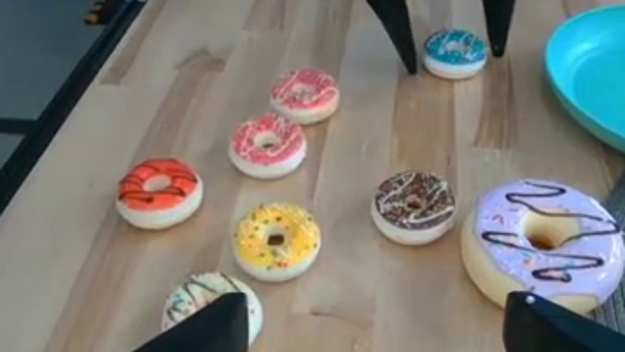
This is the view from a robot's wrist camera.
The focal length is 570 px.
What's the range from the camera to the yellow donut at column 277, row 237? Roughly is fine. Somewhere near 32 cm.
What's the range from the camera to the lilac donut at column 541, row 237? Roughly is fine. Somewhere near 31 cm.
Looking at the picture, what's the actual width of the yellow donut at column 277, row 237? Roughly is fine. Close to 5 cm.
